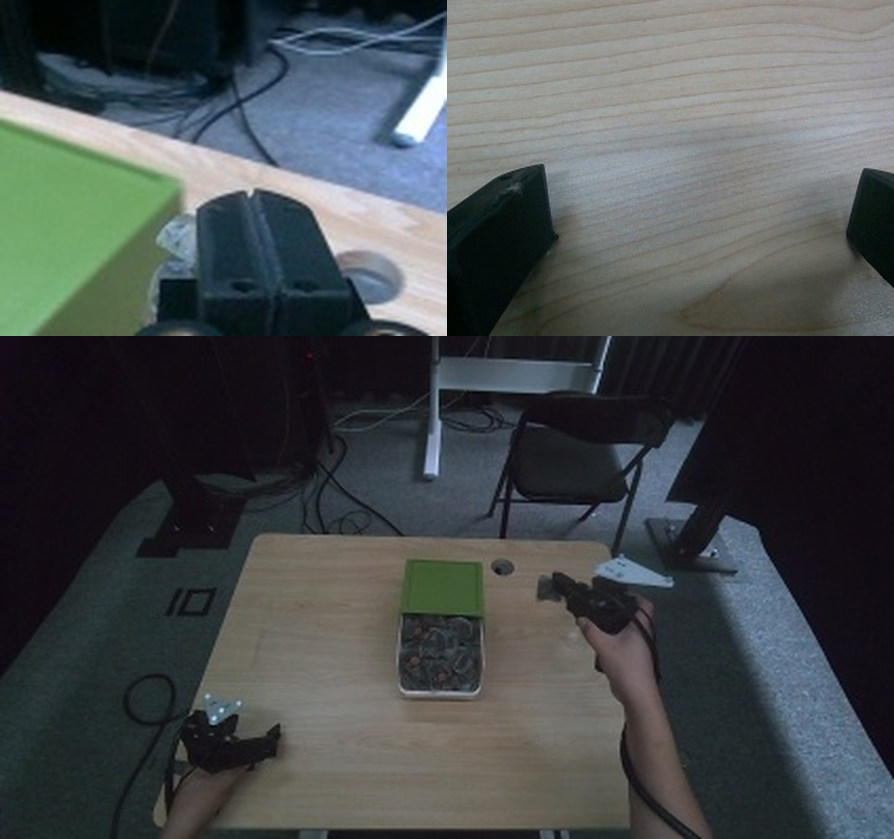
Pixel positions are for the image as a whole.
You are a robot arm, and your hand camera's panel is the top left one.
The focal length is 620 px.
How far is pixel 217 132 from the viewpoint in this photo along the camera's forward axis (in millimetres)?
1625

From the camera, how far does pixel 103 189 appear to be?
10.98 inches

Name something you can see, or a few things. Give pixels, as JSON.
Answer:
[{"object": "tea bag", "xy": [172, 246]}]

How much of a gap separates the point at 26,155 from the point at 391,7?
6.373 feet

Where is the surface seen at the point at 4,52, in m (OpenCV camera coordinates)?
(-0.549, -0.287, 1.543)

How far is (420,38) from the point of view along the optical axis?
6.536 ft

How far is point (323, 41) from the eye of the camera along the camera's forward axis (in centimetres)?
203.9

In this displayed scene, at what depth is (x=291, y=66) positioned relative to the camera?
1.914 metres

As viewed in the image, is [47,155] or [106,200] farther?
[47,155]

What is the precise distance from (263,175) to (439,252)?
0.145 m

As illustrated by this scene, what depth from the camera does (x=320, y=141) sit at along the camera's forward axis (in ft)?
5.183

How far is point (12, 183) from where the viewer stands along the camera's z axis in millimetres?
284

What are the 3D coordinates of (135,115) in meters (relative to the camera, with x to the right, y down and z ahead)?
(-0.242, -0.141, 1.692)

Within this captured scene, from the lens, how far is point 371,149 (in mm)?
1542

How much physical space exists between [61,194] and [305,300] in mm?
214

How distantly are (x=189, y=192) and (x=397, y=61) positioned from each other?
5.154 feet

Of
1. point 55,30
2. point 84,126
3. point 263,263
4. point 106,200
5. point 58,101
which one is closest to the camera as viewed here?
point 263,263
